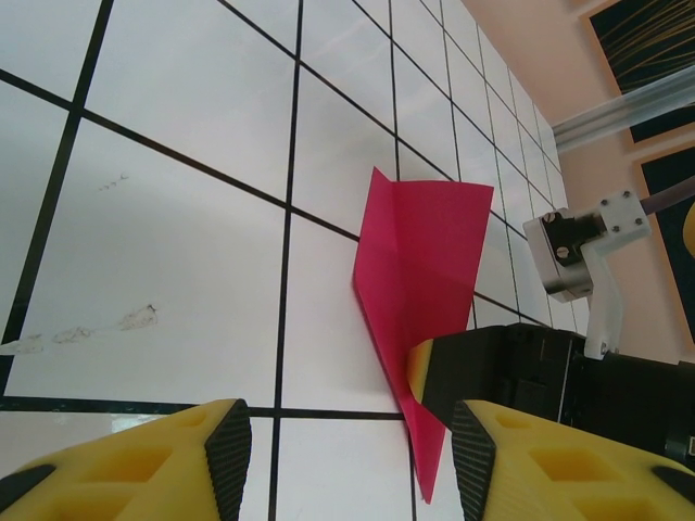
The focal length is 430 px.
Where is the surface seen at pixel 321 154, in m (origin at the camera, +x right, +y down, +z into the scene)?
(-0.014, -0.064, 0.252)

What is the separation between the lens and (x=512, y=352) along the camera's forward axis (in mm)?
201

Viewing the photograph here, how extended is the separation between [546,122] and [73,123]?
77.5 centimetres

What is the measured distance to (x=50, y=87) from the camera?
0.148 m

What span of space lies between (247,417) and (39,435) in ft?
0.246

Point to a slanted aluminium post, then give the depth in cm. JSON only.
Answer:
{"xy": [631, 109], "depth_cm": 73.4}

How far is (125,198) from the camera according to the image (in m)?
0.158

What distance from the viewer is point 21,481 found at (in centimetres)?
6.1

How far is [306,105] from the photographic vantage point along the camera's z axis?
25.3 cm

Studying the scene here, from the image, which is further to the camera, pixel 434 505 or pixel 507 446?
pixel 434 505

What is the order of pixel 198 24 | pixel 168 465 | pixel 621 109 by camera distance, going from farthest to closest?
pixel 621 109
pixel 198 24
pixel 168 465

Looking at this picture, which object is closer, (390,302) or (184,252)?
(184,252)

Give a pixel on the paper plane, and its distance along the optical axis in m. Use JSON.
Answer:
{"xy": [418, 250], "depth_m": 0.282}

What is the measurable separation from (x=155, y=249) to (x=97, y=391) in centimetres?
5.4

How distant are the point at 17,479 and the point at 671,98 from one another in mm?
916

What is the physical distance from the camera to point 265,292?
196mm

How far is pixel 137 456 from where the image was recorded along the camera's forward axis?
7.1 cm

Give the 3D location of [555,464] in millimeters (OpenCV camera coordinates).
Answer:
(35, 33, 70)

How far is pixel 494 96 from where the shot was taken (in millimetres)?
551
